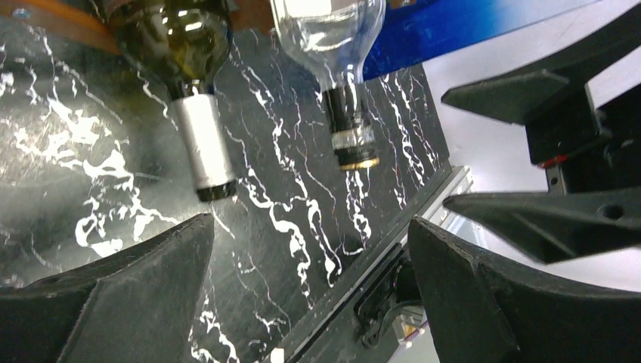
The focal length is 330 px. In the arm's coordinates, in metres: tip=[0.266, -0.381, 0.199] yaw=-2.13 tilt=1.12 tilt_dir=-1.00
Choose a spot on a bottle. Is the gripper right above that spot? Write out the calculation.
Bottle: at (172, 33)
Where the gripper would land: (173, 217)
Error right in the image ~ -0.039 m
Error up in the image ~ 0.110 m
Image right, in the arm's axes = (cos(yaw), sin(yaw)) = (cos(-2.13), sin(-2.13)) = (-0.531, -0.848)
Image up, in the arm's axes = (-sin(yaw), cos(yaw)) = (0.848, -0.531)
Move = error right * image right + error up * image up = -0.039 * (-0.531, -0.848) + 0.110 * (0.848, -0.531) = (0.114, -0.025) m
New position = tip + move = (0.266, -0.381) + (0.114, -0.025) = (0.380, -0.406) m
Length of the move = sqrt(0.114**2 + (-0.025)**2) = 0.117 m
Lined up (within 0.02 m)? 0.117 >= 0.02, so no
